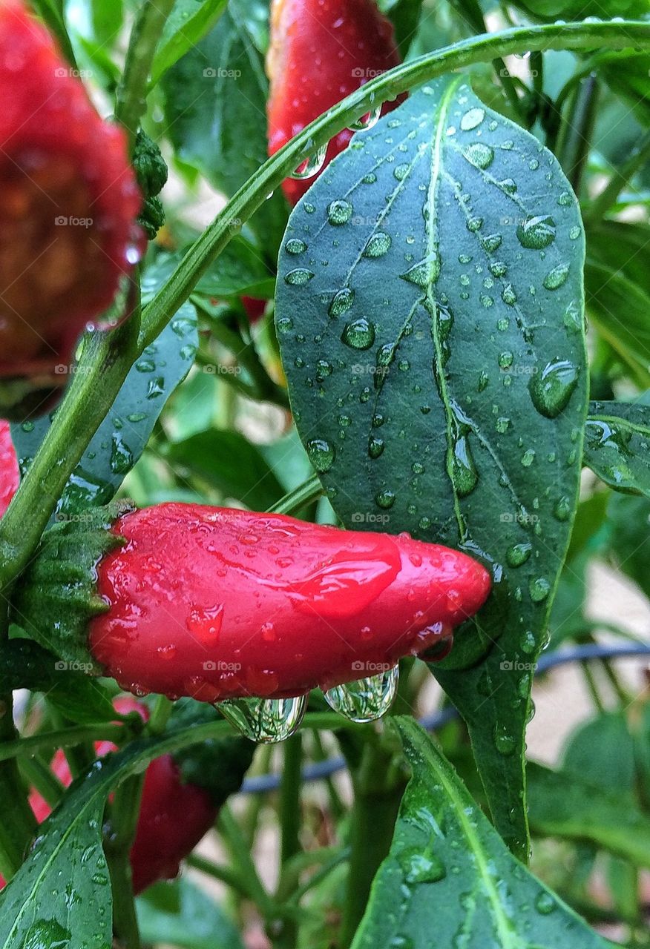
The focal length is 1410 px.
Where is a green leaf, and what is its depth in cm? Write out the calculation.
Pixel: (447, 373)
Opposite edges: (412, 100), (521, 851)
Size in the image = √((521 − 412)² + (851 − 100)²) = 759 px
Actual size ≈ 6.0 cm
Depth = focal length × actual size / size in the image = 1410 × 6.0 / 759 = 11.1 cm
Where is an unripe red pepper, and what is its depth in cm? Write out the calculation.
Pixel: (239, 602)
Opposite edges: (18, 598), (481, 602)
Size in the image = √((481 − 18)² + (602 − 598)²) = 463 px
Actual size ≈ 3.6 cm
Depth = focal length × actual size / size in the image = 1410 × 3.6 / 463 = 11.0 cm
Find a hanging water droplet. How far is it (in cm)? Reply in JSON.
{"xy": [265, 717], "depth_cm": 12.1}
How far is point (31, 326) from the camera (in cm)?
9.5
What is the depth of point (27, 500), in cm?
11.1
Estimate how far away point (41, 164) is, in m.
0.090
